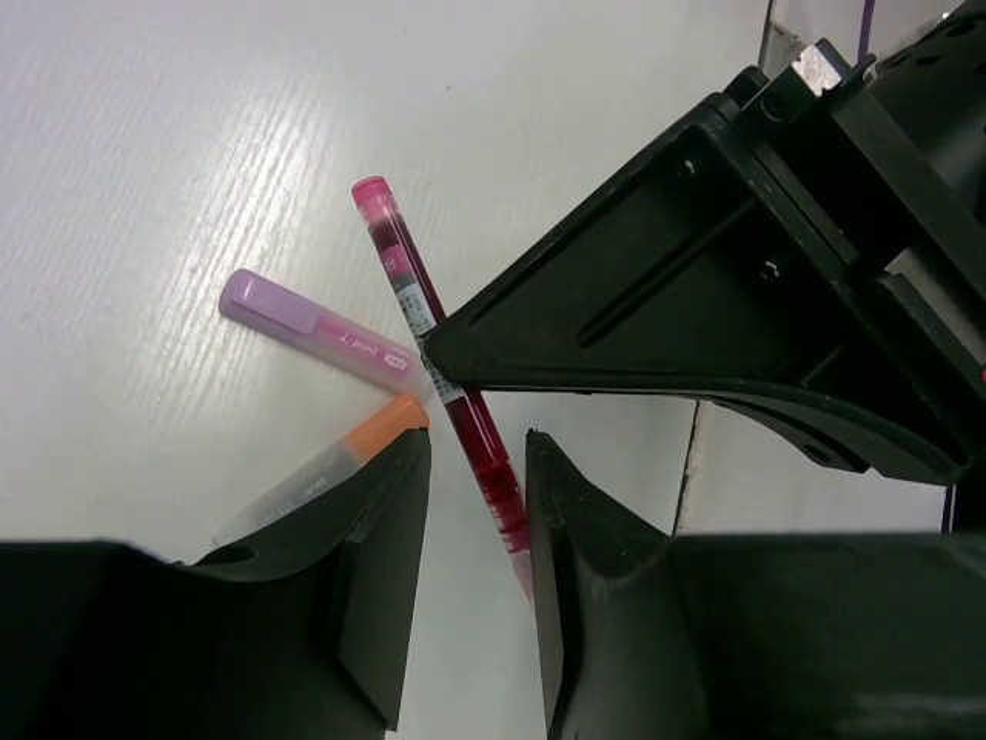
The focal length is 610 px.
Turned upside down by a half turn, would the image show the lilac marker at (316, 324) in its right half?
yes
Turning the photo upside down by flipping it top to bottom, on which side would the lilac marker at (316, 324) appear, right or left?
left
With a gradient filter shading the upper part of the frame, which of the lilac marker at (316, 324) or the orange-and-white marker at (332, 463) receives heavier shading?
the lilac marker
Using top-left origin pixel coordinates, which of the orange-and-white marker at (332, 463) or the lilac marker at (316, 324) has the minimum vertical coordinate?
the lilac marker
